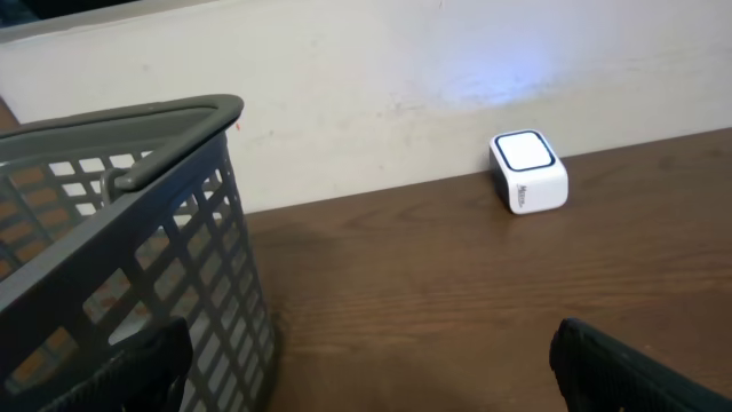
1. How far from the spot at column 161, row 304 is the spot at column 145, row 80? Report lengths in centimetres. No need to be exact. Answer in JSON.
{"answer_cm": 52}
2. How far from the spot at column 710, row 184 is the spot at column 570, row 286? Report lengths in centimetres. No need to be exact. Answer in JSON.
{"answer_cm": 32}
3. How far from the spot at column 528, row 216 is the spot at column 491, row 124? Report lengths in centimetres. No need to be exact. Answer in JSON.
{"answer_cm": 19}
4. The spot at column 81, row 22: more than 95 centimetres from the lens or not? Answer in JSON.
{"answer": false}
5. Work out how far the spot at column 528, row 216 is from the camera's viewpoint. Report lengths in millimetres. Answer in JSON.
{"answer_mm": 553}
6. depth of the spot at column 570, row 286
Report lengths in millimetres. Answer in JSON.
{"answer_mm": 427}
